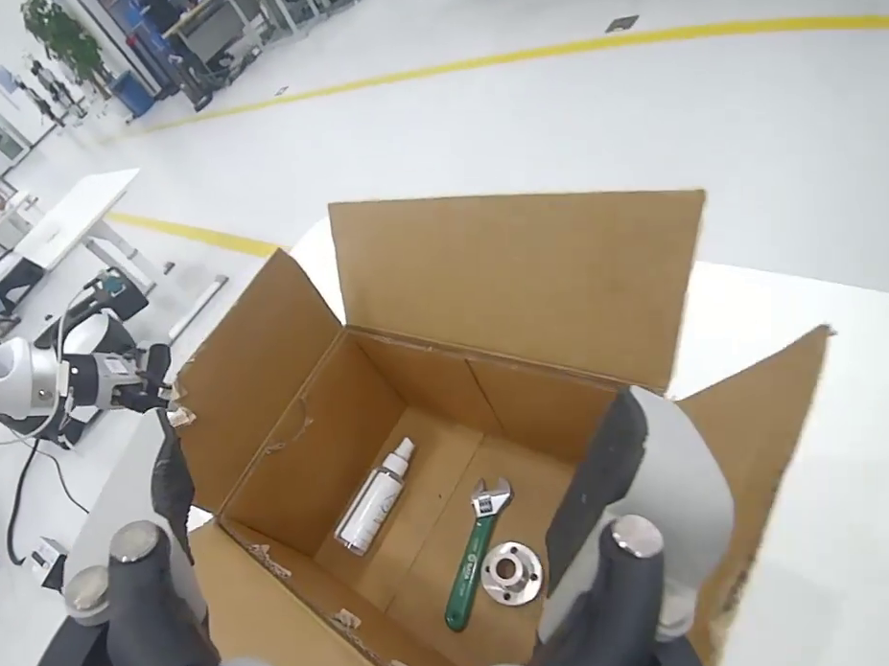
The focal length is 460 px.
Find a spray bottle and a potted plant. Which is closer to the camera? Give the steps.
Spray bottle: pixel (373, 498), depth ≈ 50.5 cm
Potted plant: pixel (64, 33), depth ≈ 442.6 cm
Comparison: 50.5 < 442.6
Answer: spray bottle
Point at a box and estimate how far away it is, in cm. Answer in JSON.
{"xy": [507, 284], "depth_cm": 31.8}
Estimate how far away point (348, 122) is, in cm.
267.8
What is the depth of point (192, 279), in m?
2.497
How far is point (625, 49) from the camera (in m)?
1.815
